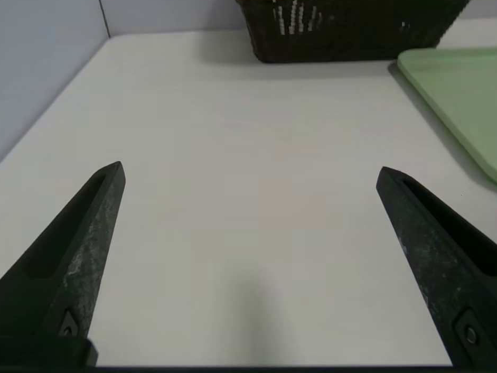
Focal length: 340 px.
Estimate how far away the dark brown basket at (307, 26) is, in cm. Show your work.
True size ≈ 24.3 cm
Edges: (247, 27), (448, 27)
Size in the image = 448 - 247 = 201 px
Distance from the camera = focal length × true size / size in the image = 340 × 24.3 / 201 = 41.1 cm
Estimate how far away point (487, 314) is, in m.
0.071
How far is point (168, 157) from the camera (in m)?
0.316
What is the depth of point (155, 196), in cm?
27.7
